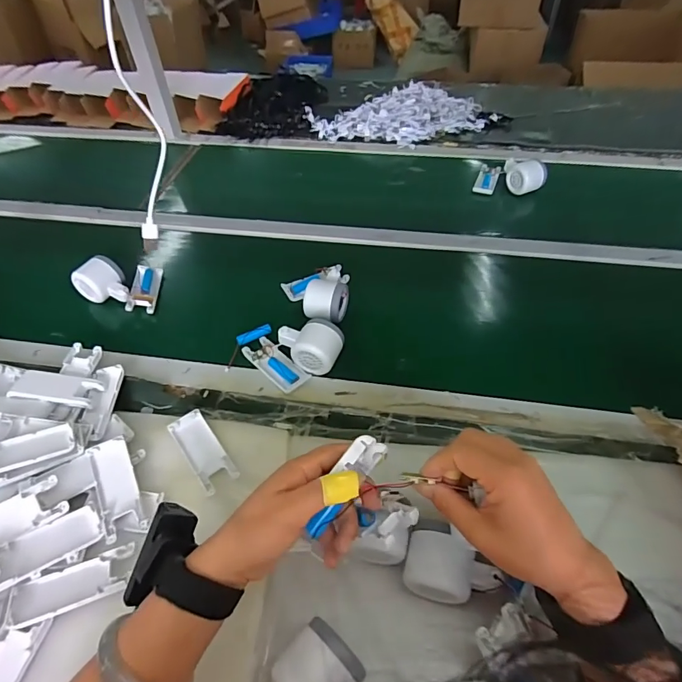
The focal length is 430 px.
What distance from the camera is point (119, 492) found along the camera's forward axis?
1.472ft

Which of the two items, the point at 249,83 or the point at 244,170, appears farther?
the point at 249,83

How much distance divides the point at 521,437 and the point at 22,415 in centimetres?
57.6

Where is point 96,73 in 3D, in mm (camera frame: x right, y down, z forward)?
(-695, -762, 1229)

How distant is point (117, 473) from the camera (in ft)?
1.497

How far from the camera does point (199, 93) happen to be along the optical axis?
3.481ft

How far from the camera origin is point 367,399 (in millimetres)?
542

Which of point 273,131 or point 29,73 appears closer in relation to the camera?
point 273,131

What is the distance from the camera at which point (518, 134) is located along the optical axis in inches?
39.72

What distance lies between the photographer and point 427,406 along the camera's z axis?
0.532m

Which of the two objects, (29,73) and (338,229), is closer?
(338,229)

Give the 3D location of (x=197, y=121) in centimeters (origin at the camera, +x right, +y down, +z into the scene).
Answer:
(-35.8, -54.6, 107.5)

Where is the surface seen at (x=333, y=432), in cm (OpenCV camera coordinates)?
(-0.9, 10.9, 51.6)

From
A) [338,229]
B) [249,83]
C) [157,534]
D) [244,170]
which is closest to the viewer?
[157,534]

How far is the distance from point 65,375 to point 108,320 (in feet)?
0.591

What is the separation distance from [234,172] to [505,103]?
2.578 feet

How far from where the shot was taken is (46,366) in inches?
23.26

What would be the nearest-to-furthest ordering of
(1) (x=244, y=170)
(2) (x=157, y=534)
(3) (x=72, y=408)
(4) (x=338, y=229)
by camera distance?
1. (2) (x=157, y=534)
2. (3) (x=72, y=408)
3. (4) (x=338, y=229)
4. (1) (x=244, y=170)

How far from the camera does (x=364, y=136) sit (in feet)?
3.307

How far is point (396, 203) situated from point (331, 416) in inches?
22.79

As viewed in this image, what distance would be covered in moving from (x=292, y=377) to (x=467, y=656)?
1.106ft

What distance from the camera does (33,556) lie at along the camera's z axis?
0.401 m

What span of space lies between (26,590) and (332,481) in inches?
12.30
